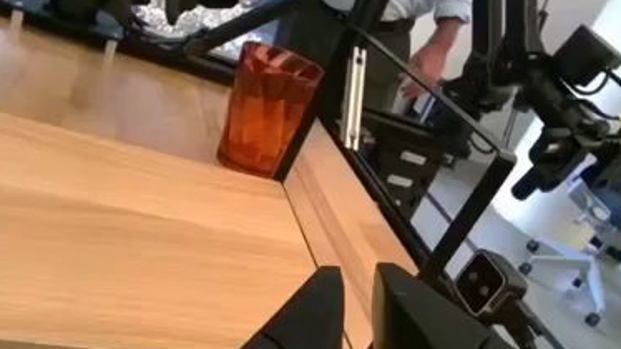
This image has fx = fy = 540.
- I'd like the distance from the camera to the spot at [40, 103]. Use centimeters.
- About 50.5 centimeters.
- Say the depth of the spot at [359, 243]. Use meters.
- About 0.524 meters from the camera.
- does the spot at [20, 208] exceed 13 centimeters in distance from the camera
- Yes.
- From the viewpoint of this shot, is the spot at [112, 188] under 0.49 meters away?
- Yes.
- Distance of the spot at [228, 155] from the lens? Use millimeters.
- I'd estimate 586 millimeters.
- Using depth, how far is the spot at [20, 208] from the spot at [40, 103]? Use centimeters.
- Best guess: 25.4 centimeters.
